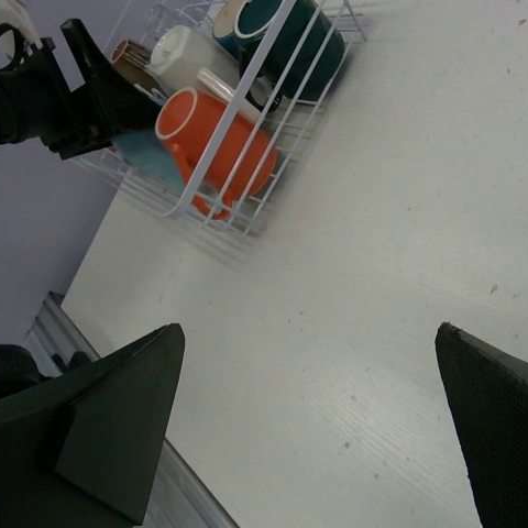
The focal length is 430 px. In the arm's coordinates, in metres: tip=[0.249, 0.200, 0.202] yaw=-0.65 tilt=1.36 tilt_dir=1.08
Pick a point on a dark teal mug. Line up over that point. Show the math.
Dark teal mug: pixel (254, 17)
Spot straight below the gripper: (479, 391)
Gap right in the picture: about -0.121 m
Gap up in the picture: about 0.349 m
Picture right, in the arm's axes = (cos(yaw), sin(yaw)) = (cos(-0.65), sin(-0.65)) = (0.796, -0.605)
Picture up, in the arm's axes = (-sin(yaw), cos(yaw)) = (0.605, 0.796)
Move = gap right * picture right + gap up * picture up = -0.121 * (0.796, -0.605) + 0.349 * (0.605, 0.796) = (0.115, 0.351) m
New position = tip + move = (0.249, 0.200) + (0.115, 0.351) = (0.364, 0.551) m
Distance to move = sqrt(0.115^2 + 0.351^2) = 0.369 m
Lined up before the move (within 0.02 m)? 0.369 >= 0.02, so no
